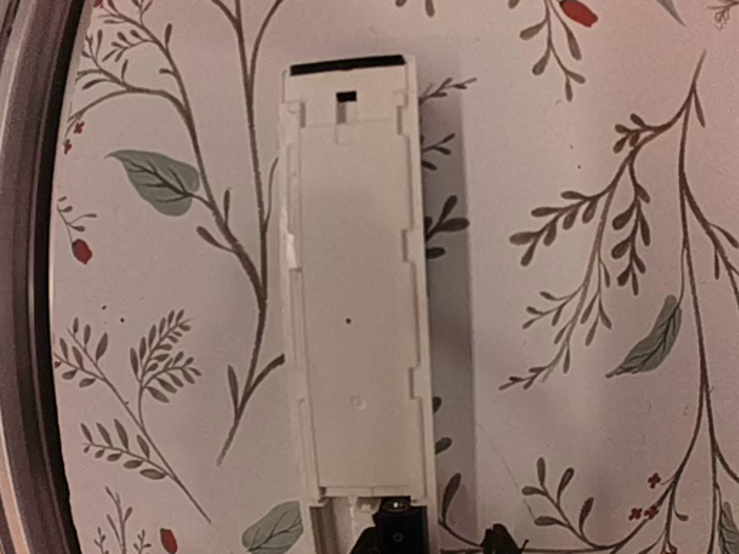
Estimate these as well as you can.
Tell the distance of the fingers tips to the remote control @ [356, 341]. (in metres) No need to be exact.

0.05

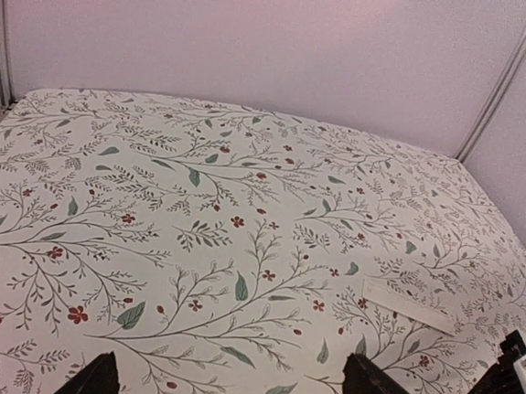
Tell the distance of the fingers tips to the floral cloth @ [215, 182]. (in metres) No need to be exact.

0.33

